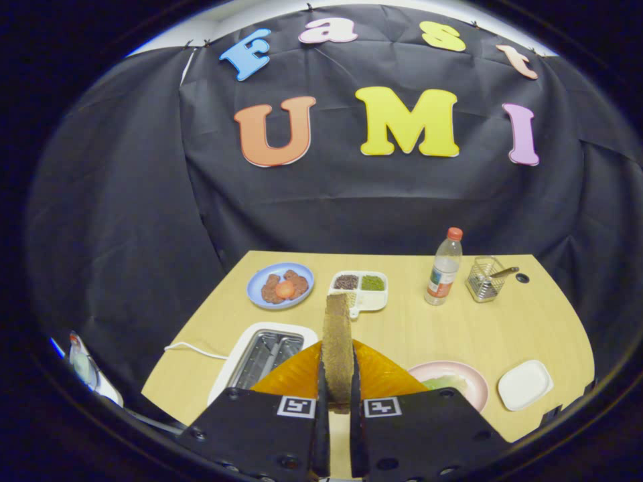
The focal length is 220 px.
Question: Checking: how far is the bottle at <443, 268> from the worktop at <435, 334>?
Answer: approximately 179 millimetres

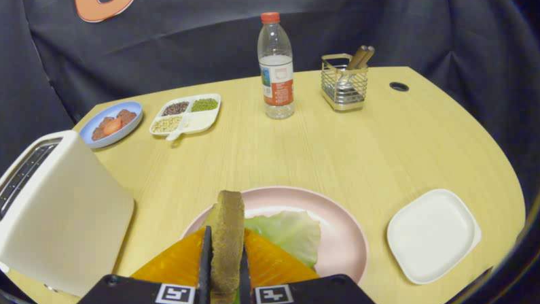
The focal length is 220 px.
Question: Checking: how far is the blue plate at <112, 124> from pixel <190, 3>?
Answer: approximately 529 millimetres

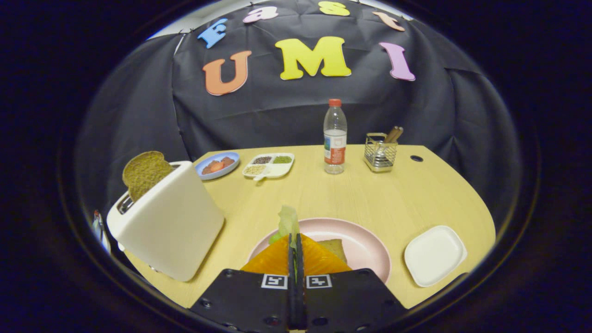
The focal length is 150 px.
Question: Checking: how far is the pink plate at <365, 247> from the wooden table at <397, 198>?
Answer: approximately 183 millimetres

